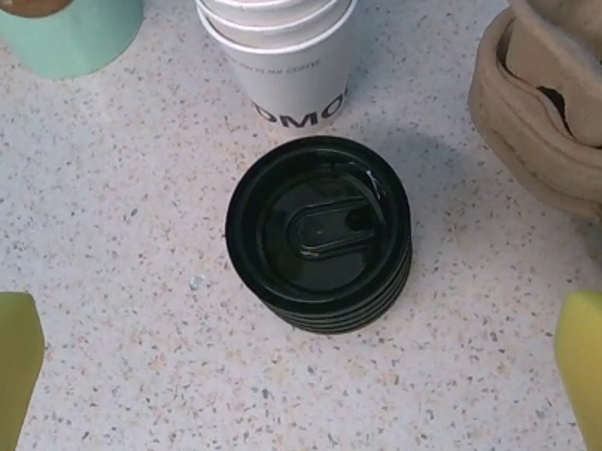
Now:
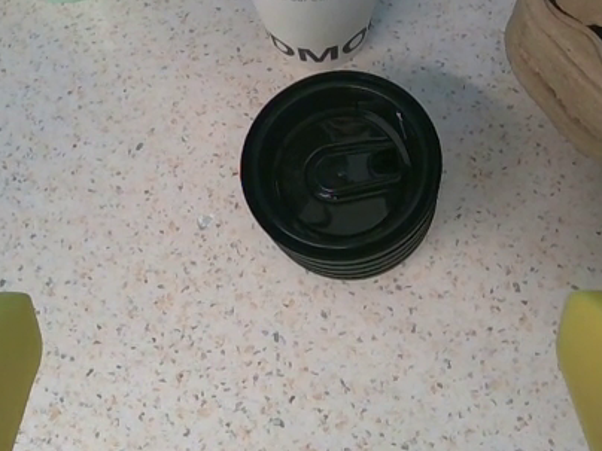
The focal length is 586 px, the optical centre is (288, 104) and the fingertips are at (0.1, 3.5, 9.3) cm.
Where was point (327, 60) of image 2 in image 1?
[307, 125]
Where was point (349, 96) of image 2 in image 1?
[325, 158]
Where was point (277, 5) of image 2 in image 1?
[257, 77]
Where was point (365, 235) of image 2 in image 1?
[344, 289]
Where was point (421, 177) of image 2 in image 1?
[392, 232]
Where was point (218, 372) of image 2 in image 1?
[210, 431]
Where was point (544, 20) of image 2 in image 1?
[497, 84]
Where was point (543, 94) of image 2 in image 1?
[504, 151]
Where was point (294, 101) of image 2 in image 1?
[273, 166]
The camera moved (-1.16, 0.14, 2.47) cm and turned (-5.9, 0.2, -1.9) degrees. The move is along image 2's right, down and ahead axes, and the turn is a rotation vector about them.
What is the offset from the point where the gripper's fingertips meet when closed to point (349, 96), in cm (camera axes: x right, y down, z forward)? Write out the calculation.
Same point in image 1: (325, 158)
Lens distortion: small
Without the rotation = (325, 158) rotated by (5.9, -0.2, 1.9) degrees = (322, 99)
Shift in x = 322 - 349 = -27 px
Pixels from centre = 322 - 288 = 34 px
Depth = (focal length * move right - pixels from centre * move ahead) / shift = (586 * (-1.16) - 34 * 2.47) / (-27) = (-679.76 - 83.98) / (-27) = -763.74 / (-27) = 28.3 cm
Right of the camera = (x - centre x) * depth / focal length = (349 - 288) * 28.3 / 586 = 2.9 cm
Down from the camera = (y - centre y) * depth / focal length = (96 - 104) * 28.3 / 586 = -0.4 cm
From the fingertips = (right, down, depth) - fingertips = (2.9, -0.4, 28.3) - (0.1, 3.5, 9.3) = (2.8, -3.9, 19.0) cm
Would closing now pinch that exact spot? no
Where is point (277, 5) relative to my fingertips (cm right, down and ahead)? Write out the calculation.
Same point in image 1: (257, 77)
Lens distortion: small
Without the rotation = (257, 77) rotated by (5.9, -0.2, 1.9) degrees = (257, 15)
Shift in x = 257 - 277 = -20 px
Pixels from centre = 257 - 288 = -31 px
Depth = (focal length * move right - pixels from centre * move ahead) / shift = (586 * (-1.16) - (-31) * 2.47) / (-20) = (-679.76 - (-76.57)) / (-20) = -603.19 / (-20) = 30.2 cm
Right of the camera = (x - centre x) * depth / focal length = (277 - 288) * 30.2 / 586 = -0.6 cm
Down from the camera = (y - centre y) * depth / focal length = (5 - 104) * 30.2 / 586 = -5.1 cm
From the fingertips = (right, down, depth) - fingertips = (-0.6, -5.1, 30.2) - (0.1, 3.5, 9.3) = (-0.7, -8.6, 20.9) cm
Would closing now pinch that exact spot? no
